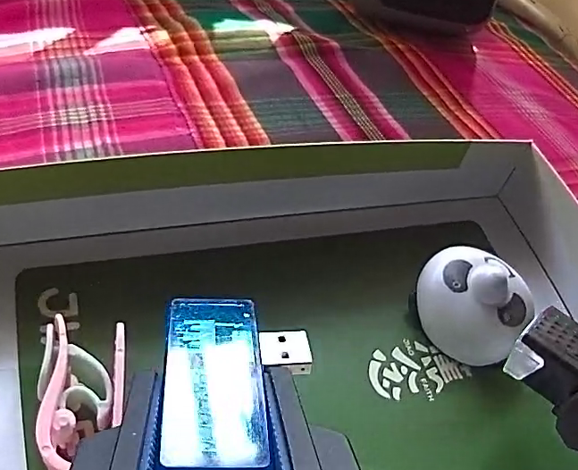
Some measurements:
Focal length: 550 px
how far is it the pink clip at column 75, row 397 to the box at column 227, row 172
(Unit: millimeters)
89mm.

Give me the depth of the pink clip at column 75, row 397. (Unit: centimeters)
13.2cm.

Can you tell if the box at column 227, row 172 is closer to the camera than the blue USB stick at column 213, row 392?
Nope.

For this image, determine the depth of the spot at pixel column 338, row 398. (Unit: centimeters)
16.5cm.

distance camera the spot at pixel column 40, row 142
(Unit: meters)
0.211m.

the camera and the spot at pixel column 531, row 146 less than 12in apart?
Yep.

